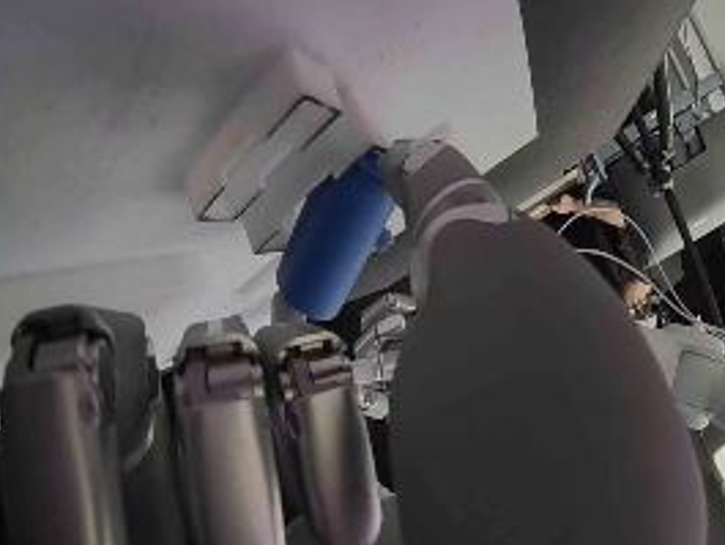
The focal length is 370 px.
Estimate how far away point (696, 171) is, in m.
1.097
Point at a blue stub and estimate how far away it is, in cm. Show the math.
Location: (340, 223)
Endpoints: (303, 211), (370, 252)
Apparent size = √((370 - 303)² + (252 - 211)²) = 79 px
Real size ≈ 2.9 cm
Distance from the camera = focal length × real size / apparent size = 370 × 2.9 / 79 = 13.6 cm
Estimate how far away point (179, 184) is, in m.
0.114
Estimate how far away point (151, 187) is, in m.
0.105
